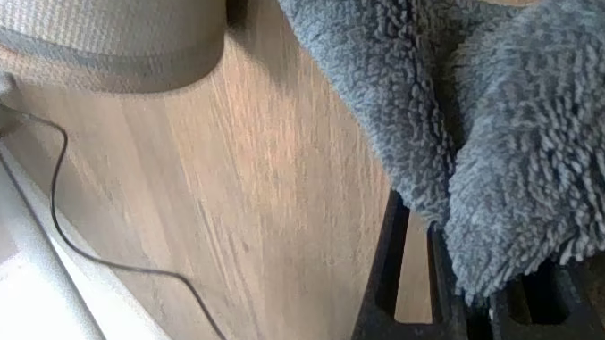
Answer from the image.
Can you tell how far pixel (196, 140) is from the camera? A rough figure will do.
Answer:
59cm
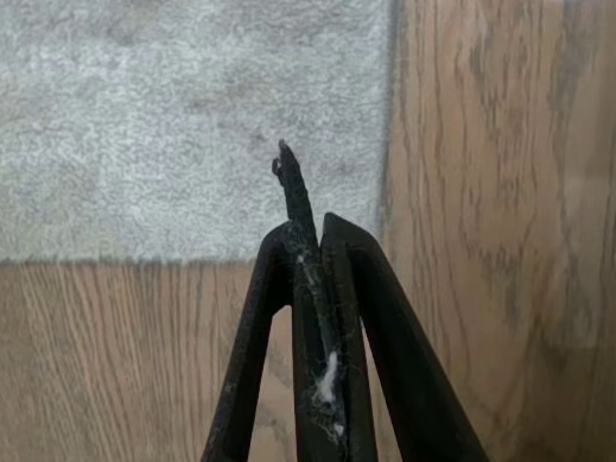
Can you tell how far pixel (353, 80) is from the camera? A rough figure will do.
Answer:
44cm
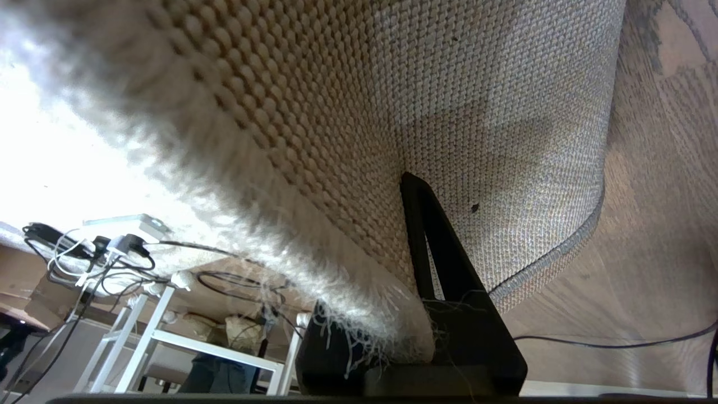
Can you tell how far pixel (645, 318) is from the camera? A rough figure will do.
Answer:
70cm
